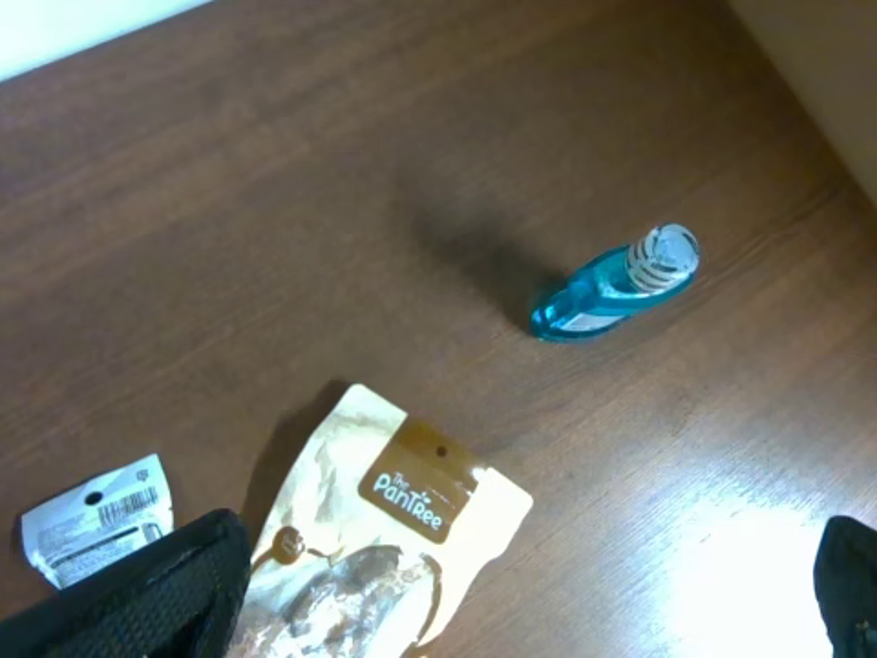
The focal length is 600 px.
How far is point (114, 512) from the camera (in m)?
0.368
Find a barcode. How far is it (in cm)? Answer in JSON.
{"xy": [143, 499], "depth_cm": 37.6}
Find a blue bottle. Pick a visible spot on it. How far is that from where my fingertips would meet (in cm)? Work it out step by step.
Where the fingertips would meet: at (528, 545), depth ≈ 9.5 cm
Blue bottle: at (634, 276), depth ≈ 33.3 cm
Ahead = object depth − fingertip depth = 33.3 − 9.5 = 23.8 cm
Right of the fingertips ≈ 5.9 cm
Down from the fingertips ≈ -6.3 cm
Straight-line distance = √(ahead² + right² + down²) = √(23.8² + 5.9² + (-6.3)²) = 25.3 cm
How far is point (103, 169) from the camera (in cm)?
42.4
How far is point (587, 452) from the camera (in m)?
0.462
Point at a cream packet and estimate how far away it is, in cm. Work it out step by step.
Pixel: (395, 514)
Edge pixels: (273, 507), (450, 617)
Span in the image = √((450 − 273)² + (617 − 507)²) = 208 px
Actual span ≈ 13.8 cm
Depth = focal length × actual span ÷ span in the image = 600 × 13.8 ÷ 208 = 39.8 cm
